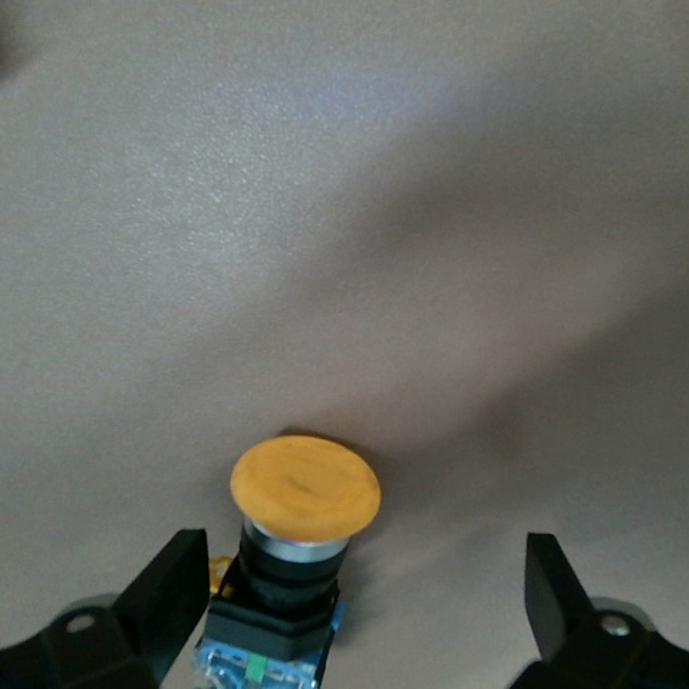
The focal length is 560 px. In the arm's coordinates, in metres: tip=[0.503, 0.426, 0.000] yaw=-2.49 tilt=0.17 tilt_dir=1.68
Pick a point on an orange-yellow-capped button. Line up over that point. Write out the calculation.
Orange-yellow-capped button: at (299, 533)
Going straight down, the gripper lands at: (374, 542)
Error right in the picture: about -0.013 m
Error up in the picture: about 0.024 m
Picture right, in the arm's axes = (cos(yaw), sin(yaw)) = (cos(-2.49), sin(-2.49)) = (-0.795, -0.606)
Picture up, in the arm's axes = (-sin(yaw), cos(yaw)) = (0.606, -0.795)
Move = error right * picture right + error up * picture up = -0.013 * (-0.795, -0.606) + 0.024 * (0.606, -0.795) = (0.025, -0.011) m
Target = tip + move = (0.503, 0.426) + (0.025, -0.011) = (0.528, 0.415) m
Distance to move = sqrt(0.025^2 + (-0.011)^2) = 0.027 m
Lined up before the move (within 0.02 m)? 0.027 >= 0.02, so no
